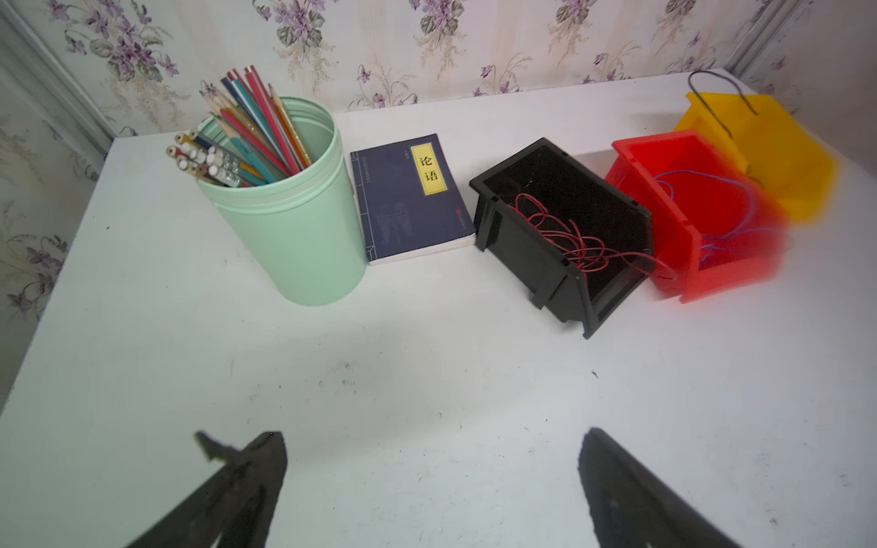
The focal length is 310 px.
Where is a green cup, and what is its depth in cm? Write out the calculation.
Location: (293, 219)
Endpoints: (247, 248), (346, 171)
Size in pixels = sqrt((346 - 247)^2 + (248 - 171)^2) = 125 px
Physical size ≈ 9.9 cm
Depth = focal length * physical size / size in pixels = 310 * 9.9 / 125 = 24.6 cm
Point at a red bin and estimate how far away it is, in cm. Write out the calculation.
Location: (720, 227)
Endpoints: (666, 134), (738, 286)
Size in pixels = sqrt((738 - 666)^2 + (286 - 134)^2) = 168 px
Physical size ≈ 18.1 cm
Depth = focal length * physical size / size in pixels = 310 * 18.1 / 168 = 33.4 cm
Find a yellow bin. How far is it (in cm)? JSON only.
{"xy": [772, 149], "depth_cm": 41.8}
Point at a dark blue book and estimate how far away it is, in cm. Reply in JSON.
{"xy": [412, 210], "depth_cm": 38.7}
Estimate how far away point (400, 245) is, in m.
0.359
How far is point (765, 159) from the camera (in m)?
0.426
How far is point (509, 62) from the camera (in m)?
0.552
